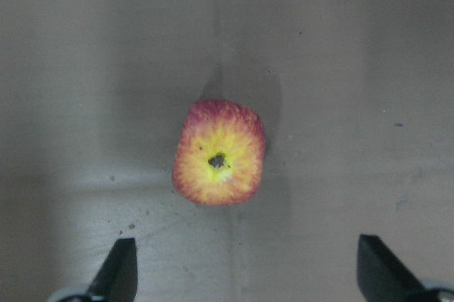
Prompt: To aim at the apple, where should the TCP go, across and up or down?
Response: Left: 12 millimetres / up: 29 millimetres.

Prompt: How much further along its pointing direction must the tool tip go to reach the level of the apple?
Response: 48 millimetres.

